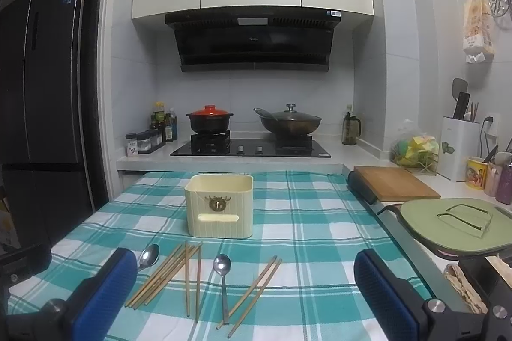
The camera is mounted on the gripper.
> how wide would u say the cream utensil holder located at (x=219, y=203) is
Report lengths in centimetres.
15.5 cm
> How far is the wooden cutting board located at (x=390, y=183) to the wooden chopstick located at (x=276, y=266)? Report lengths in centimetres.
49.1 cm
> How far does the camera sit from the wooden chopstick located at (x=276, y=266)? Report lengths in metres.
0.515 m
